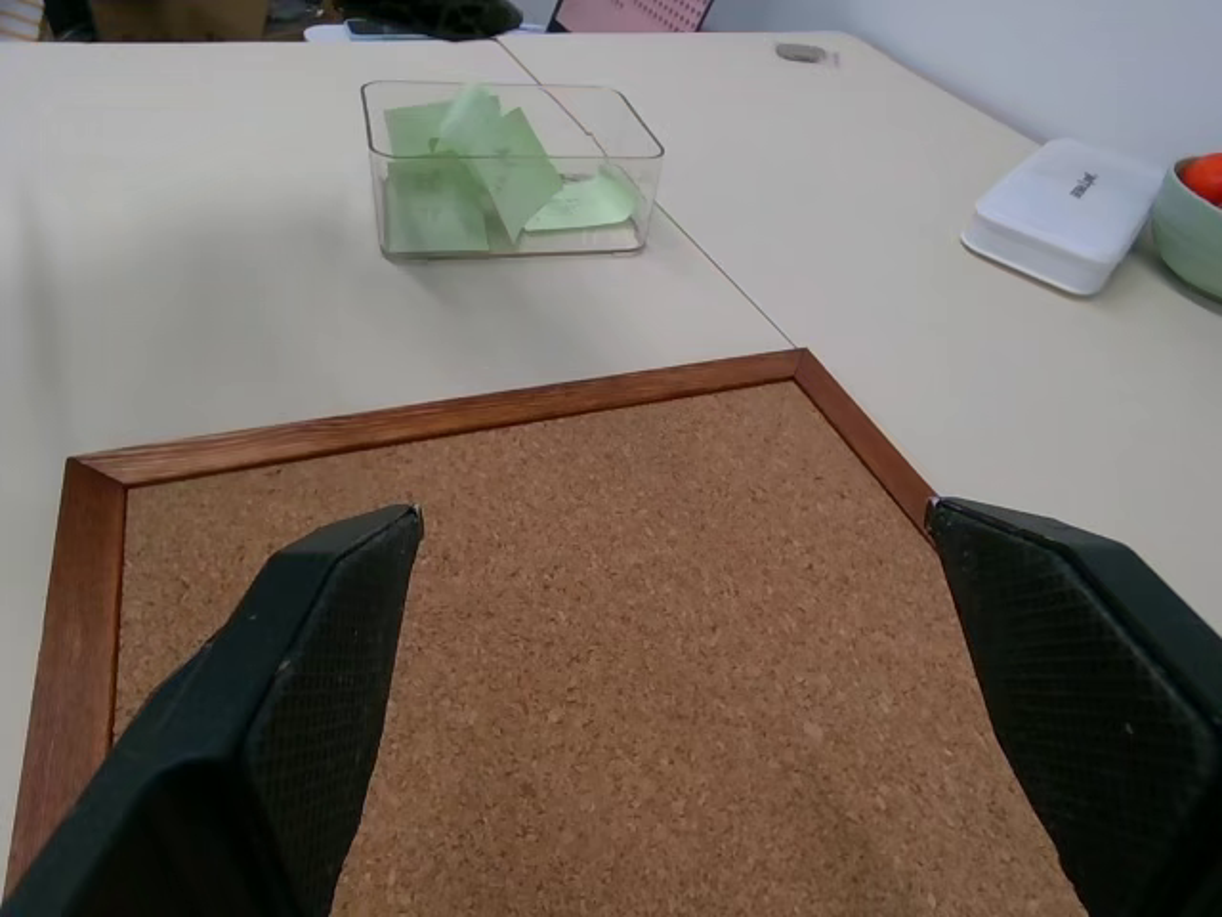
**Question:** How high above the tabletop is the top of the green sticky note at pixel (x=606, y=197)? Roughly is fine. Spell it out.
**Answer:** Three centimetres

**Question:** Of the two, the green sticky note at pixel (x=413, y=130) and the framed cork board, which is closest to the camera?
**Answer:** The framed cork board

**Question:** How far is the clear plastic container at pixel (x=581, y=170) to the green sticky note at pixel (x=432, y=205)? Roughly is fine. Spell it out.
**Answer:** Eight centimetres

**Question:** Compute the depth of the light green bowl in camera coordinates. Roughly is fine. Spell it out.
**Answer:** Forty-three centimetres

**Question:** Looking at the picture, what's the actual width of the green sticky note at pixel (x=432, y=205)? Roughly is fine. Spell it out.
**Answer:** Five centimetres

